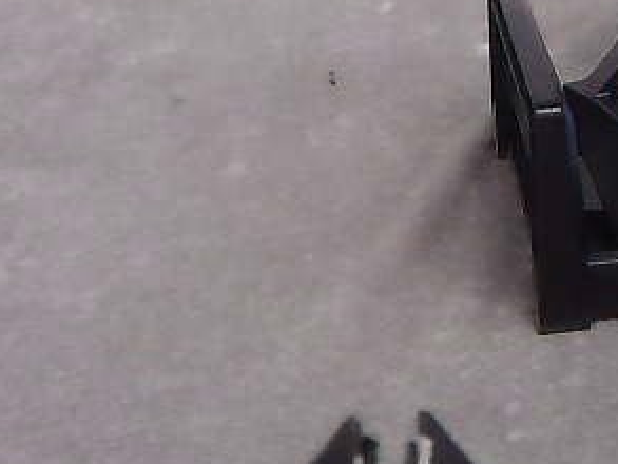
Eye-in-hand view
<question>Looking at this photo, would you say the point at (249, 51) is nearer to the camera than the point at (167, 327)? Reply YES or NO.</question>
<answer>NO</answer>
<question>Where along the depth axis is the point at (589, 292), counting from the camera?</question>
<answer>about 28.9 cm</answer>
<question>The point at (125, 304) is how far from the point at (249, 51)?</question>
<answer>about 20.3 cm</answer>
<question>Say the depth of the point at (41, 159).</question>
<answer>about 44.1 cm</answer>
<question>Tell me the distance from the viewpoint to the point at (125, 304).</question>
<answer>about 34.3 cm</answer>
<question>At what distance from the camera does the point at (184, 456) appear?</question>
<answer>about 27.9 cm</answer>
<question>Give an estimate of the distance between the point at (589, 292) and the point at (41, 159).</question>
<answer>about 26.1 cm</answer>
